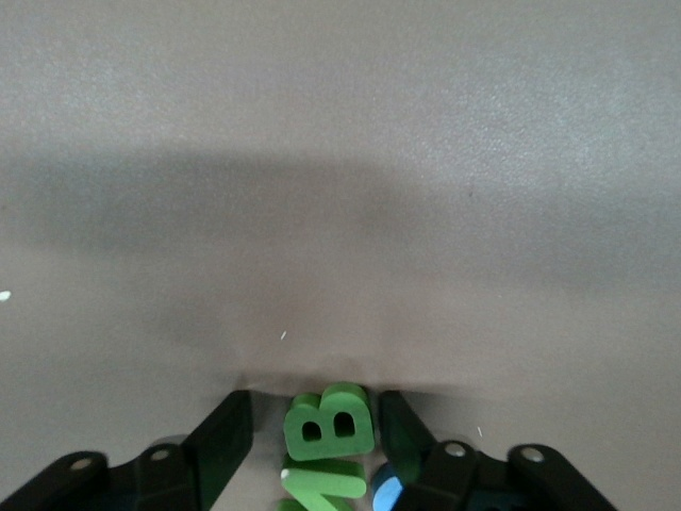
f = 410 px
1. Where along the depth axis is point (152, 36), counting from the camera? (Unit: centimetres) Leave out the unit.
12.6
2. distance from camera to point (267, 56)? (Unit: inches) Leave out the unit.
5.0
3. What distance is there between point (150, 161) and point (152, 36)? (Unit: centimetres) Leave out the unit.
3.8
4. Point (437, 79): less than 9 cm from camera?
No
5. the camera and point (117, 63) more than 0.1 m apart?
Yes
